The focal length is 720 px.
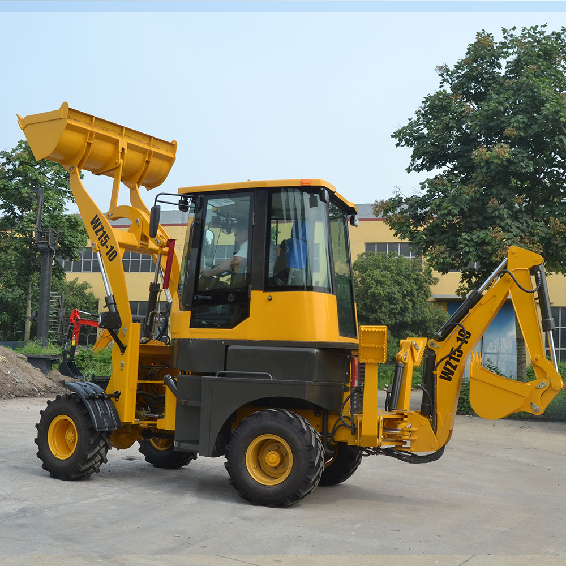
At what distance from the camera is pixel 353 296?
26.7 ft

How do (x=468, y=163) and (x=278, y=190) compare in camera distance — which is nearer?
(x=278, y=190)

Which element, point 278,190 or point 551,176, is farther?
point 551,176

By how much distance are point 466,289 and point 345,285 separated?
11715mm

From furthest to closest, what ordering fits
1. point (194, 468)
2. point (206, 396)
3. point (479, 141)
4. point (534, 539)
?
point (479, 141) > point (194, 468) > point (206, 396) > point (534, 539)

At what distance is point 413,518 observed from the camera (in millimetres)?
6688

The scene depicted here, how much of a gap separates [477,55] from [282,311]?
13.1 meters

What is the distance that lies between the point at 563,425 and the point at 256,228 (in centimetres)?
1128

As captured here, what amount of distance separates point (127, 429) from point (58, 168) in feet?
64.6

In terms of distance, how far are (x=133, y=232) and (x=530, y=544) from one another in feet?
17.8

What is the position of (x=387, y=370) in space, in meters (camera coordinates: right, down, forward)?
(3.55, 2.96, 24.36)

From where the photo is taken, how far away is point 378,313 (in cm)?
3272

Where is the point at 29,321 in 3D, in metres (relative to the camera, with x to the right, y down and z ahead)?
(-9.56, 1.46, 27.11)

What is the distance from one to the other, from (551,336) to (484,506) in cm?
188

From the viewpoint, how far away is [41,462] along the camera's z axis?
29.3 ft

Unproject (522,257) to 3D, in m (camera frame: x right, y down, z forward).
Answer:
(2.44, -0.26, 7.33)

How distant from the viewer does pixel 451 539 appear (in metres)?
5.89

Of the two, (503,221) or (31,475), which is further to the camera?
(503,221)

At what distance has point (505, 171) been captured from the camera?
658 inches

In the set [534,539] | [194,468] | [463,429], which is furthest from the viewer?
[463,429]

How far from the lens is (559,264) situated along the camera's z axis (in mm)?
17656

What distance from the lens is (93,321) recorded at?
13.6m

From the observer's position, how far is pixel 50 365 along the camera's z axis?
2130cm
